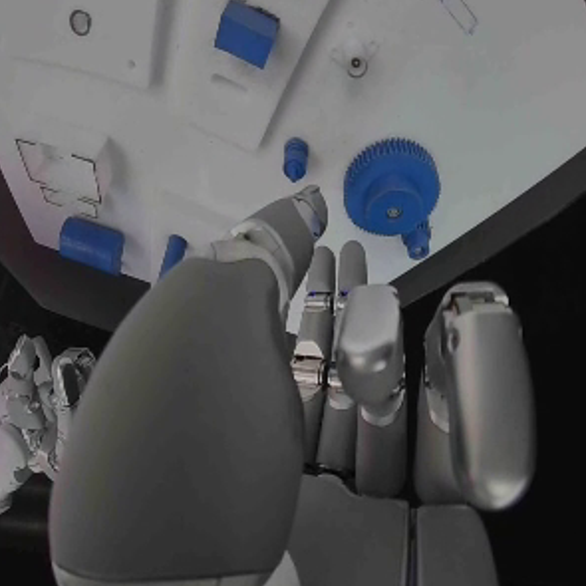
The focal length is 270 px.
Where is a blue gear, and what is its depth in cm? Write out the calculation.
Position in the image: (392, 189)
Edges: (392, 140), (392, 235)
Span in pixels = 235 - 140 = 95 px
Physical span ≈ 4.8 cm
Distance from the camera = focal length * physical span / span in pixels = 270 * 4.8 / 95 = 13.6 cm
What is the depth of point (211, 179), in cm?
17.1
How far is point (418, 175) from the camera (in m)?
0.127
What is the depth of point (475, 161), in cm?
11.8
